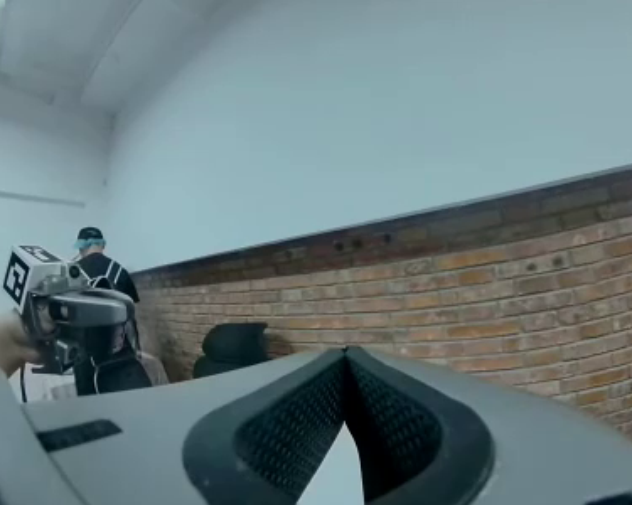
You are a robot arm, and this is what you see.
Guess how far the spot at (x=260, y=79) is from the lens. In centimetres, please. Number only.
102.1
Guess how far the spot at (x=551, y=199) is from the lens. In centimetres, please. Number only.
58.1
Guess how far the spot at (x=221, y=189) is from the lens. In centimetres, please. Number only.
114.5
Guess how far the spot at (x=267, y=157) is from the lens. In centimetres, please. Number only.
99.0
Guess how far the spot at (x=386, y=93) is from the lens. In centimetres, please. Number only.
71.4
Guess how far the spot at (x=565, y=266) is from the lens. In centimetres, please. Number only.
56.9
